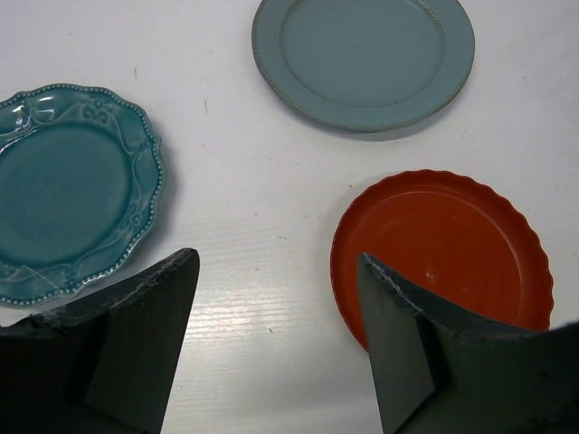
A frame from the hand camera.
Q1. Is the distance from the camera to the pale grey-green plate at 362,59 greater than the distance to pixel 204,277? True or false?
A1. True.

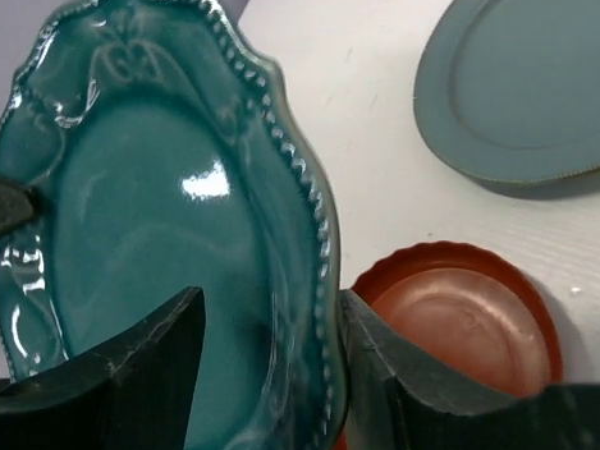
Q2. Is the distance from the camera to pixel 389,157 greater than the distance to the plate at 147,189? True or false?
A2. True.

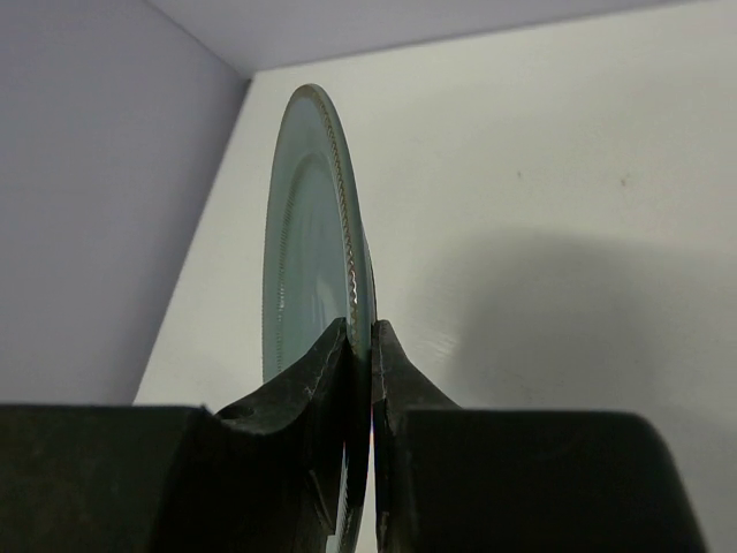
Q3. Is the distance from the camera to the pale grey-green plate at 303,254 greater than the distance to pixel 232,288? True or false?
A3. False.

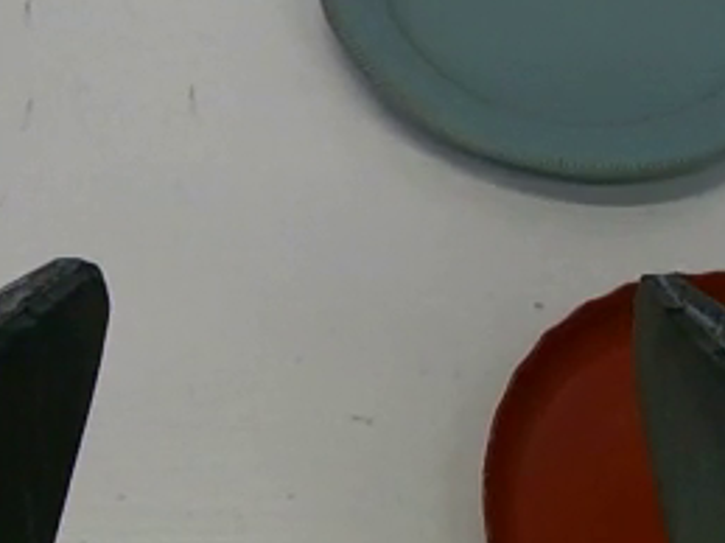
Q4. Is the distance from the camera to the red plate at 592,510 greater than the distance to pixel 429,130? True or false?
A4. False.

